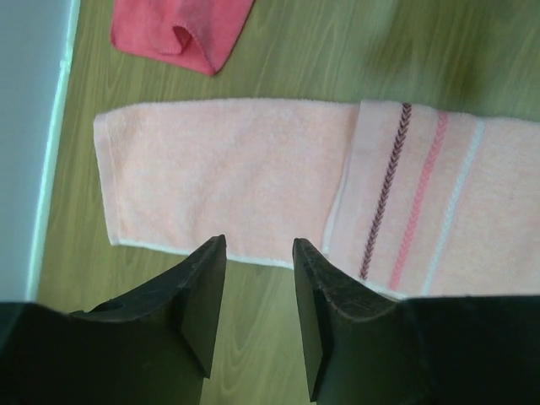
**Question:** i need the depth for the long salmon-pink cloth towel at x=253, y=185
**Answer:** Approximately 34.9 centimetres.

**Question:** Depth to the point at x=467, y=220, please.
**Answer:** Approximately 28.8 centimetres.

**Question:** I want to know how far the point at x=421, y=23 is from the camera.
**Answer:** Approximately 28.8 centimetres.

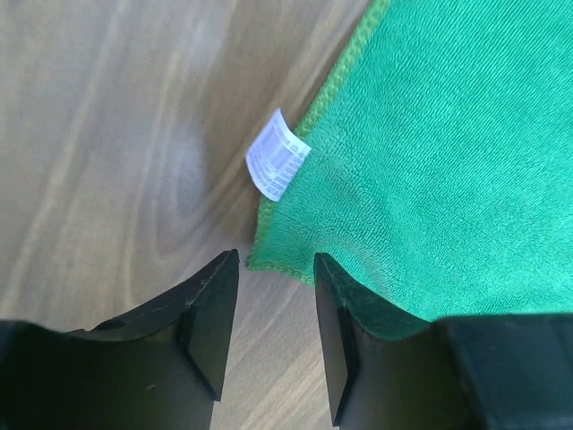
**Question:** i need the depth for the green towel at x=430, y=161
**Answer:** Approximately 14.1 centimetres.

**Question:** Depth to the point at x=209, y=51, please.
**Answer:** Approximately 11.9 centimetres.

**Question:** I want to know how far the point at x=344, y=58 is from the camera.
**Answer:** Approximately 12.1 centimetres.

